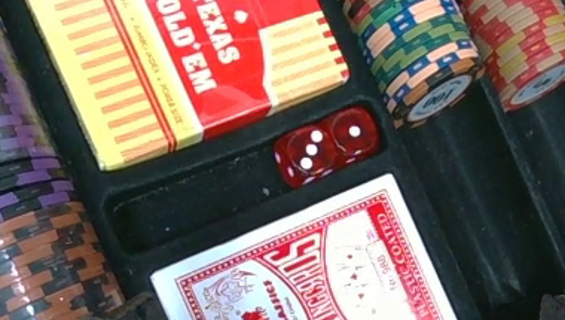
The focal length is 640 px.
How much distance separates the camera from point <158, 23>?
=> 22.2cm
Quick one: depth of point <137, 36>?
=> 22.0cm
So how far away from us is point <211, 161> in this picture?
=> 22.6cm
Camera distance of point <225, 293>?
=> 20.8cm
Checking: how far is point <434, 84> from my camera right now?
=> 22.4cm
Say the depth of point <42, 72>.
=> 21.3cm
